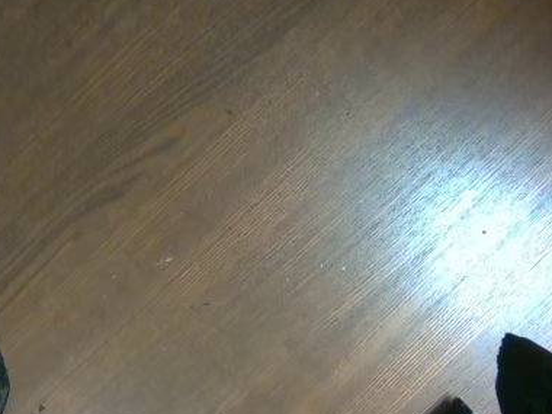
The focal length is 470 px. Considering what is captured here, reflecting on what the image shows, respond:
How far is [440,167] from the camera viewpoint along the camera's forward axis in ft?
1.24

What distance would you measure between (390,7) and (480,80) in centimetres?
9.0

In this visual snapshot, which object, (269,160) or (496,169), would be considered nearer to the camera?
(269,160)

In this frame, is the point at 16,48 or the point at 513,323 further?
the point at 513,323

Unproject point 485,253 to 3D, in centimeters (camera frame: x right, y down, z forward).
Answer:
(16.8, 3.7, 39.7)

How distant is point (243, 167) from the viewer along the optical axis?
0.35 metres

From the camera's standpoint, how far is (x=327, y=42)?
344 millimetres

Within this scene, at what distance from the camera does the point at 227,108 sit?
0.34m

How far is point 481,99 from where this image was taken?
1.224 feet

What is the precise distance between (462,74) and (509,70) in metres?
0.04

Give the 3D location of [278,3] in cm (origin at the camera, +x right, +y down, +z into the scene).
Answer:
(0.1, -14.5, 33.3)

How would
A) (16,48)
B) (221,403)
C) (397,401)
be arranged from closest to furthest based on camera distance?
(16,48) < (221,403) < (397,401)

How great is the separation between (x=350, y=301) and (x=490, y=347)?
0.13 metres

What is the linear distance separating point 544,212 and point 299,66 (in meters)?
0.23

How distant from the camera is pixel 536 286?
411mm

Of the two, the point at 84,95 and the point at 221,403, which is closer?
the point at 84,95

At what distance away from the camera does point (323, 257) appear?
37.2cm

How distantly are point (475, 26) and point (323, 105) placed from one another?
0.426 feet

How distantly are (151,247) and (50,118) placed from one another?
0.12 m

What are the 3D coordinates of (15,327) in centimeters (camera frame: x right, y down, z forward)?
(-19.5, 9.0, 33.7)

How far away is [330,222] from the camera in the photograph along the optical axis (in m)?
0.37

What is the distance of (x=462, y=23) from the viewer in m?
0.36

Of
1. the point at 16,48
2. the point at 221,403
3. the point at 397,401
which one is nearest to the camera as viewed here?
the point at 16,48
